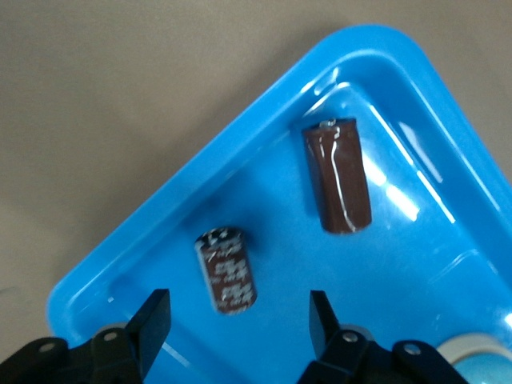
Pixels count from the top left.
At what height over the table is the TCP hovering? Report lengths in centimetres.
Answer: 4.8
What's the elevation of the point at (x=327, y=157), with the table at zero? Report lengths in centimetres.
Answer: 2.8
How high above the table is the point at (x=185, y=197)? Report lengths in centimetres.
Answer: 3.2
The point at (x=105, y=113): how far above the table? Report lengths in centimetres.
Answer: 0.0
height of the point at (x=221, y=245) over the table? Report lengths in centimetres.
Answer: 2.8
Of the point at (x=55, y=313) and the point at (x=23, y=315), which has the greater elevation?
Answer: point at (x=55, y=313)
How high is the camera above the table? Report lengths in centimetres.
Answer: 18.7
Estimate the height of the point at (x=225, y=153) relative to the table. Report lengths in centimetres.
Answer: 3.3
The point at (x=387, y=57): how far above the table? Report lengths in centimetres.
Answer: 3.1
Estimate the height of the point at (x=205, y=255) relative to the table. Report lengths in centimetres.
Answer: 2.8
